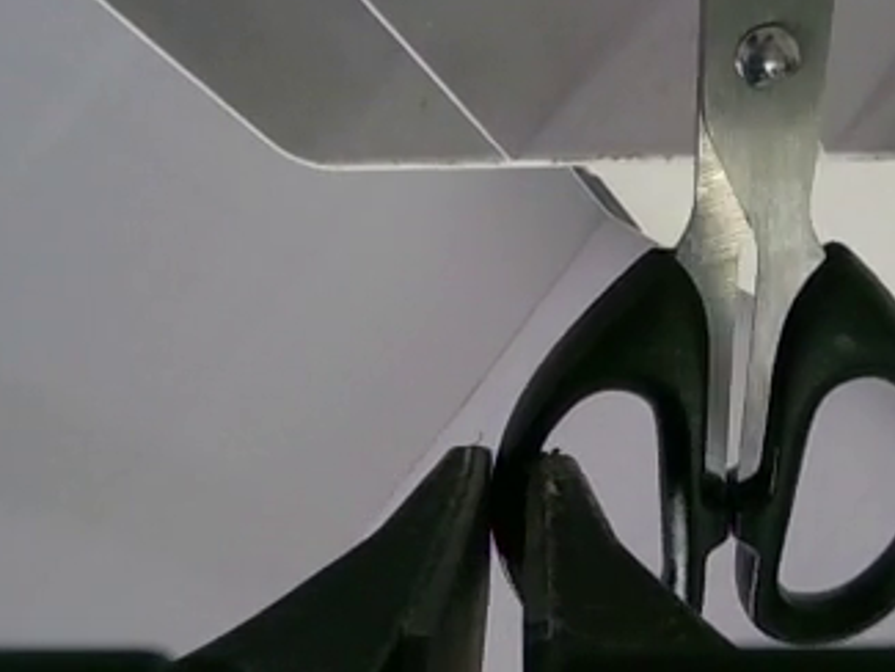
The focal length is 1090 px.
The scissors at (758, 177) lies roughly 2.1 inches from the fingertips.
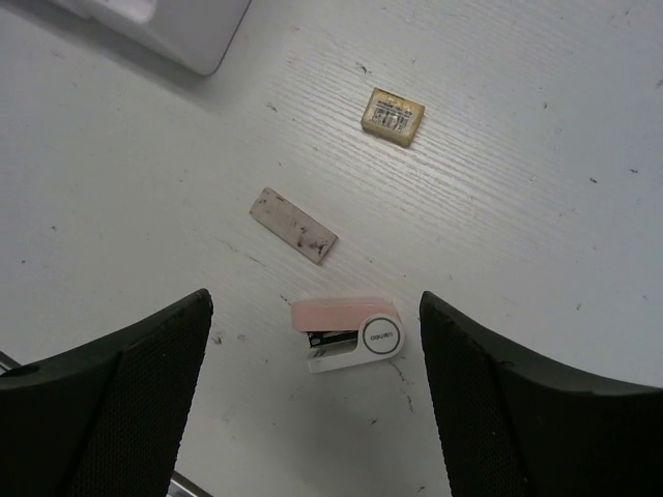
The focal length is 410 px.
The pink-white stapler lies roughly 3.6 inches from the fingertips.
